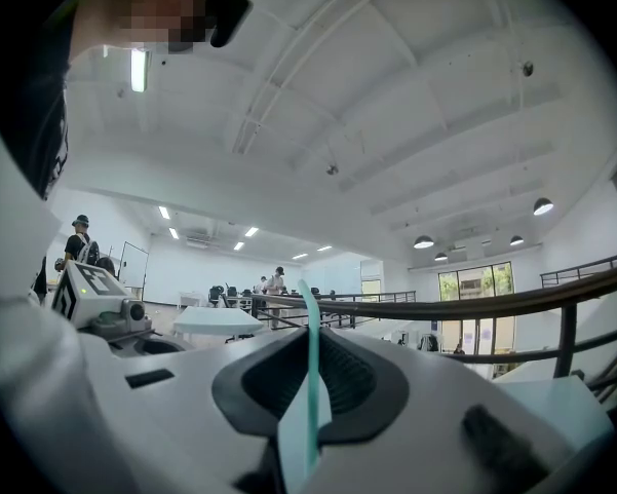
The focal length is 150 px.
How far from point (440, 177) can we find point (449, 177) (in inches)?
8.43

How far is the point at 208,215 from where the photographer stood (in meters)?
2.315

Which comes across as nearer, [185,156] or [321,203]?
[185,156]

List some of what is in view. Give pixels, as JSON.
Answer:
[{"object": "person", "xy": [79, 241]}, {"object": "straw", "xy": [311, 317]}]

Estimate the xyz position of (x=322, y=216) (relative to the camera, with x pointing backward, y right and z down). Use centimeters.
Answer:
(-351.2, 32.7, -70.5)

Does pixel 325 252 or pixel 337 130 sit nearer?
pixel 337 130

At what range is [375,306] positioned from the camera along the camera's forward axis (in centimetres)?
70.1

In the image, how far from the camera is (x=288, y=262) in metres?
5.197

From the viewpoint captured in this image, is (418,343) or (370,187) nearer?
(370,187)

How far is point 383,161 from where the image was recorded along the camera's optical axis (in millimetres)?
2876

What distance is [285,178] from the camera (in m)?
3.129

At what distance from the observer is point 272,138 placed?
2449mm

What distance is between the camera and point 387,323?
13.795 ft

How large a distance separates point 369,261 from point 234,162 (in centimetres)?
458.6

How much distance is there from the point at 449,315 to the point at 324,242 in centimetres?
306.5

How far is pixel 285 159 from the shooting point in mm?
2935

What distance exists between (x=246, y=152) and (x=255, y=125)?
0.595 metres

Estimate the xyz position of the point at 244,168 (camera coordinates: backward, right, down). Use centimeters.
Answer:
(-268.1, -120.4, -148.2)
